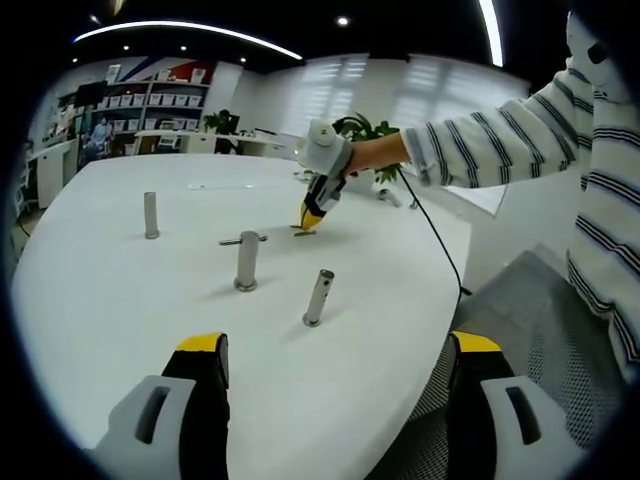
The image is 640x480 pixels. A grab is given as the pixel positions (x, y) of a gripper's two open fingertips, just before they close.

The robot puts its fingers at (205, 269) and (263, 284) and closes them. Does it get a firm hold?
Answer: No

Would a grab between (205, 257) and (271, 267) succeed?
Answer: Yes

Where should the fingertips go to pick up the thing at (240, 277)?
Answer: [[201, 264], [280, 258]]

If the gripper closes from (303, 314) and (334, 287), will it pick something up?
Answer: Yes

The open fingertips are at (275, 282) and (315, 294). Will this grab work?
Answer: No

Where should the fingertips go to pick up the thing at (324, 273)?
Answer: [[298, 292], [338, 304]]

